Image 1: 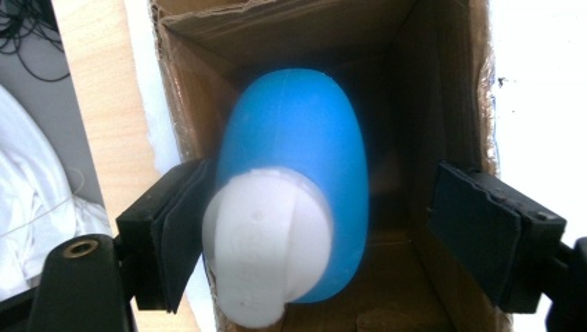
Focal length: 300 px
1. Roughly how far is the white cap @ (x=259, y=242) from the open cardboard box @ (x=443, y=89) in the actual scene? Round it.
about 10 centimeters
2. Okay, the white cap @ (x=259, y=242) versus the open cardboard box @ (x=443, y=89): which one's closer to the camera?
the white cap
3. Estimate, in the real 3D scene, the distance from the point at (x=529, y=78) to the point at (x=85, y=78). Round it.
about 40 centimeters
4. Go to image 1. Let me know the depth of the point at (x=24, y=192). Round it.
about 104 centimeters
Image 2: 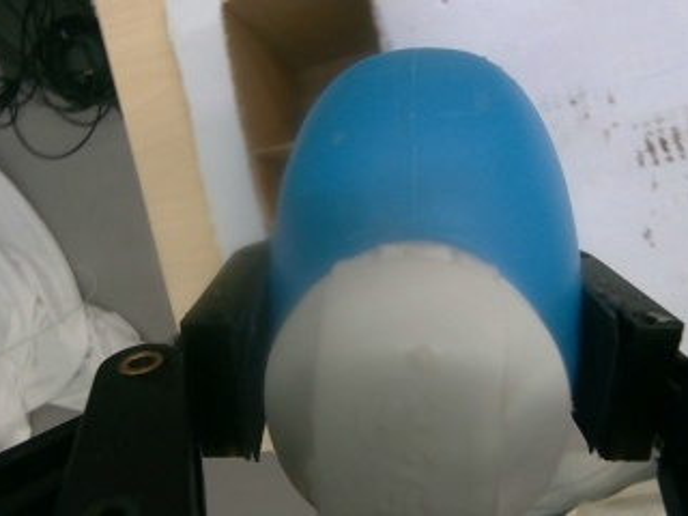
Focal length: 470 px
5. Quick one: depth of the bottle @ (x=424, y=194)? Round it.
about 7 centimeters
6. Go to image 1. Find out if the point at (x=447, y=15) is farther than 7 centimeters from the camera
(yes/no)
yes
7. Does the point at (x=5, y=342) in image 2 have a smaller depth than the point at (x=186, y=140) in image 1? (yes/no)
no
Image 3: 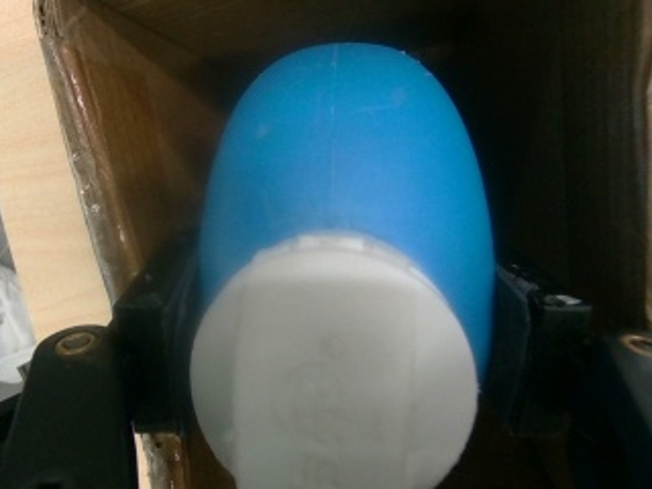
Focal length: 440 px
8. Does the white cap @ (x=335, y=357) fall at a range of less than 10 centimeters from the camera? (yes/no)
yes
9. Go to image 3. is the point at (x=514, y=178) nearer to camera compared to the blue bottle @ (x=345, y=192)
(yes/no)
no
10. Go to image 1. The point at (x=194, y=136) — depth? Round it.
about 10 centimeters
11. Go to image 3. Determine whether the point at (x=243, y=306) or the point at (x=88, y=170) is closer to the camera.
the point at (x=243, y=306)
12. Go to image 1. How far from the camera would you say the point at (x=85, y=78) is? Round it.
about 30 centimeters
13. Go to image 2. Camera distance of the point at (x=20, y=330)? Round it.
about 134 centimeters
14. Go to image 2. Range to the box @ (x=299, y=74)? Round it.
about 45 centimeters
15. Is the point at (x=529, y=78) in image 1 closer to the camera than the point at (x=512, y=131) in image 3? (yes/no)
no
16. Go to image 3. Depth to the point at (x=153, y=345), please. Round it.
about 7 centimeters
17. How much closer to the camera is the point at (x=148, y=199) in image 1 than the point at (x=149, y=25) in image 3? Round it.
3 centimeters
